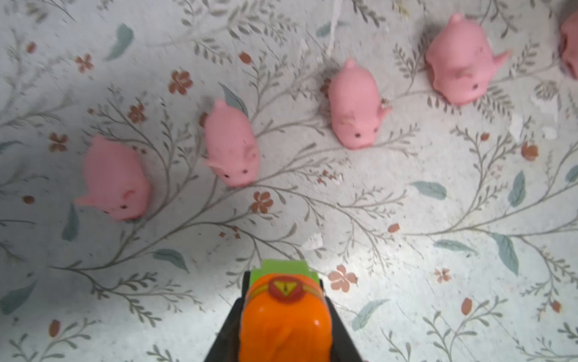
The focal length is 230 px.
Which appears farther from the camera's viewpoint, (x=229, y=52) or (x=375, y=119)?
(x=229, y=52)

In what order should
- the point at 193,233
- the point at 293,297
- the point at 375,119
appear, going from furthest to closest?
the point at 193,233 > the point at 375,119 > the point at 293,297

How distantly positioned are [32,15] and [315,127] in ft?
0.692

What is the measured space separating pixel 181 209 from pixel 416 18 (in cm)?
20.5

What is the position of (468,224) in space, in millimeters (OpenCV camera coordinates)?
(124, 28, 167)

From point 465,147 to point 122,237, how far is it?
0.801 ft

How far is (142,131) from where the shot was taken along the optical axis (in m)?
0.159

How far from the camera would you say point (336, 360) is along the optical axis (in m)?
0.067

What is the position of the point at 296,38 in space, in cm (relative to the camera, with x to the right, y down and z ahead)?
(0.5, -9.3, 16.2)

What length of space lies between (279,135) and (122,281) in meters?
0.144

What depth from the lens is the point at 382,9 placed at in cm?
16.4

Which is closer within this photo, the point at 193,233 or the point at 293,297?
the point at 293,297

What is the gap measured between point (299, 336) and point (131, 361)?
0.541ft

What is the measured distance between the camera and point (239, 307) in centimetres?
8.5

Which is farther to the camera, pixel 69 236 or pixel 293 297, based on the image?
pixel 69 236

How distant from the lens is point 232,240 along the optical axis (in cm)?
16.1

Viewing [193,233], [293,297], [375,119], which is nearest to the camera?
[293,297]

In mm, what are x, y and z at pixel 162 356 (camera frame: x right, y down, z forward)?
(-88, 113, 160)

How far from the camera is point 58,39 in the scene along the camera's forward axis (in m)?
0.156

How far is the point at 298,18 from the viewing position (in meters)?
0.162

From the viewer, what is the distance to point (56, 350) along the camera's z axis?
0.158 m

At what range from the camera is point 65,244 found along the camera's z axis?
6.20 inches

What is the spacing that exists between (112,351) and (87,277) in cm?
5.1
